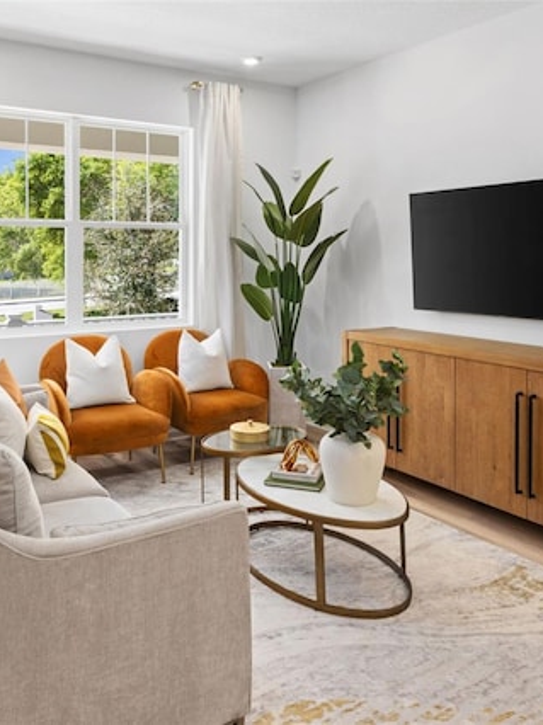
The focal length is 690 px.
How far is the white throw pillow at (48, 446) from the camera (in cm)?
283.8
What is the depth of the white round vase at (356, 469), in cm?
261.5
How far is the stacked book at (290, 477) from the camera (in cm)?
283.0
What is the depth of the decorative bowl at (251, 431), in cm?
330.4
